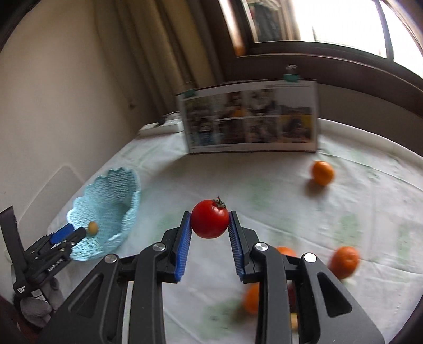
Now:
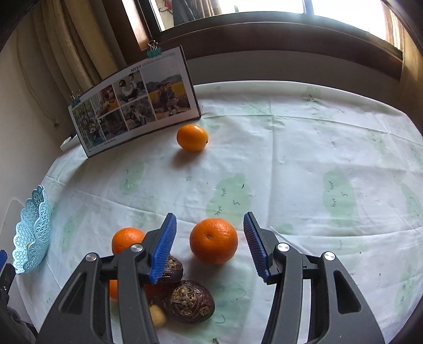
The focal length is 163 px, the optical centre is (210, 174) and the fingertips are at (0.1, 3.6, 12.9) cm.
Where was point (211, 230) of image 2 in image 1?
[351, 255]
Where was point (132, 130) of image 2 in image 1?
[252, 144]
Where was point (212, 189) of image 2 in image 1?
[337, 222]
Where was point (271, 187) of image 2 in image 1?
[371, 228]
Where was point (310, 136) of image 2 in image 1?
[393, 192]
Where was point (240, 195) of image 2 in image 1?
[354, 231]
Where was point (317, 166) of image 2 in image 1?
[395, 218]
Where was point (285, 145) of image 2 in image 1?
[379, 197]
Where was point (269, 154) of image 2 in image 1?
[370, 202]
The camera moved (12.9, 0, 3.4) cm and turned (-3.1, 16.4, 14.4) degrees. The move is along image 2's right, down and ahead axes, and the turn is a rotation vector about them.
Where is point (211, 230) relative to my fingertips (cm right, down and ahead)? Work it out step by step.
Same point in image 1: (351, 255)
Lens distortion: too large to triangulate
Depth ≈ 11.7 cm
Right of the camera ≈ 0.1 cm
Down from the camera ≈ 4.2 cm
From the fingertips = (right, down, depth) − fingertips = (0.1, 4.2, 11.7) − (0.1, 3.6, 12.9) = (0.0, 0.6, -1.2) cm
Would closing now pinch that exact spot? yes
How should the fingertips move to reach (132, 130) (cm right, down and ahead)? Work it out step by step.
Same point in image 1: (252, 144)
Lens distortion: too large to triangulate
Depth ≈ 29.2 cm
Right of the camera ≈ -15.5 cm
Down from the camera ≈ -8.7 cm
From the fingertips = (right, down, depth) − fingertips = (-15.5, -8.7, 29.2) − (0.1, 3.6, 12.9) = (-15.6, -12.3, 16.3) cm
Would closing now pinch that exact spot? no
